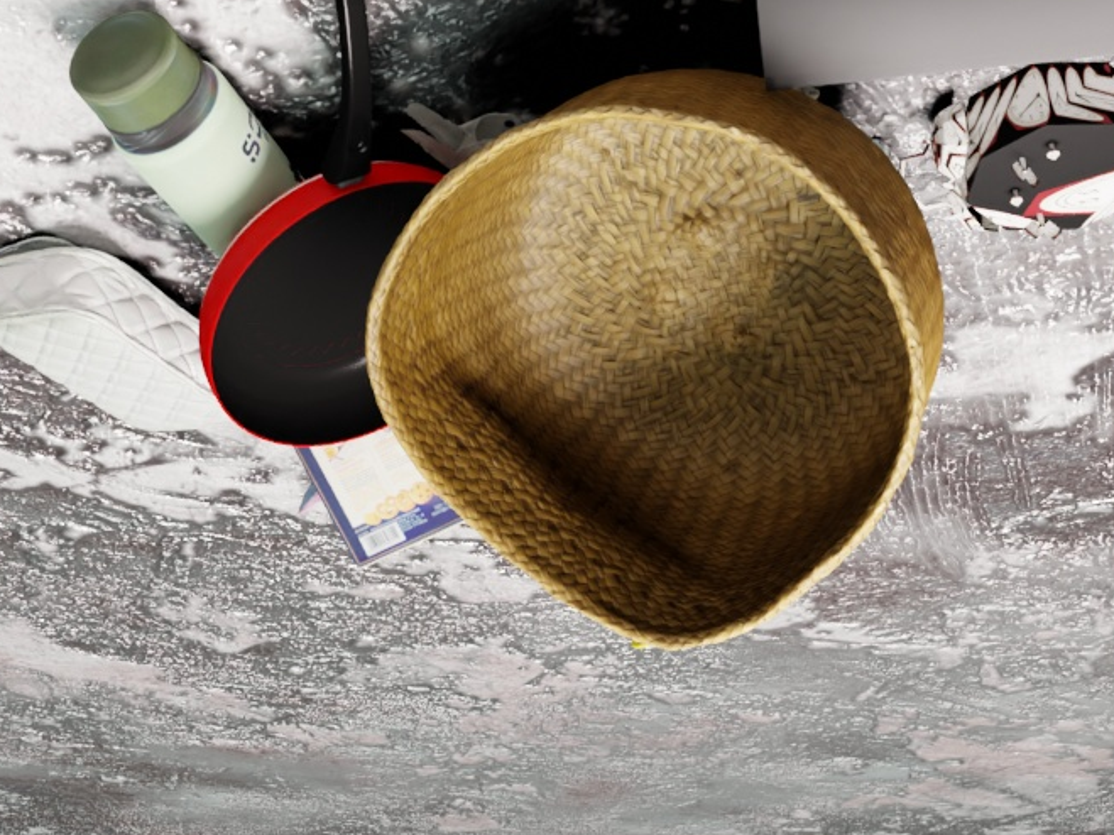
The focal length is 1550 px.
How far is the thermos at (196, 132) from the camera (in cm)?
95.5
